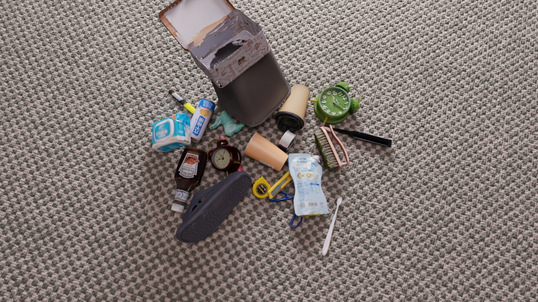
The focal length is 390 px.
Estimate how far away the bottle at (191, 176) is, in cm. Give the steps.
Edge pixels: (196, 148), (175, 212)
Real size parallel to the image plane: about 20.0 cm
Apparent size = sqrt((196 - 175)^2 + (212 - 148)^2) = 67 px
Distance = focal length * real size / apparent size = 390 * 20.0 / 67 = 116.4 cm
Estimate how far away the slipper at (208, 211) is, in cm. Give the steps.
Edge pixels: (239, 171), (180, 241)
Real size parallel to the image plane: about 26.6 cm
Apparent size = sqrt((239 - 180)^2 + (241 - 171)^2) = 92 px
Distance = focal length * real size / apparent size = 390 * 26.6 / 92 = 112.8 cm
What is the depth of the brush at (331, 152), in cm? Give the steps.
Edge pixels: (322, 126), (339, 169)
Real size parallel to the image plane: about 14.4 cm
Apparent size = sqrt((339 - 322)^2 + (169 - 126)^2) = 46 px
Distance = focal length * real size / apparent size = 390 * 14.4 / 46 = 122.1 cm
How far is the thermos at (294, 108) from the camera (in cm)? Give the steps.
Edge pixels: (297, 84), (288, 130)
Real size parallel to the image plane: about 14.8 cm
Apparent size = sqrt((297 - 288)^2 + (130 - 84)^2) = 47 px
Distance = focal length * real size / apparent size = 390 * 14.8 / 47 = 122.8 cm
